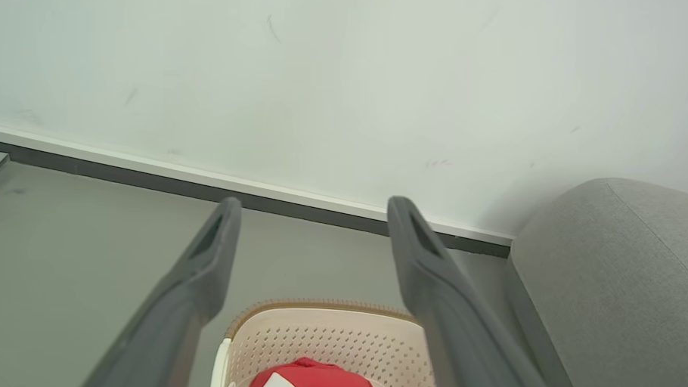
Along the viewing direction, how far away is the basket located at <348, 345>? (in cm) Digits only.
51.3
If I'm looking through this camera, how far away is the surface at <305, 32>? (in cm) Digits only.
55.1
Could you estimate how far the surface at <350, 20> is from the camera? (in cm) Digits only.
55.0
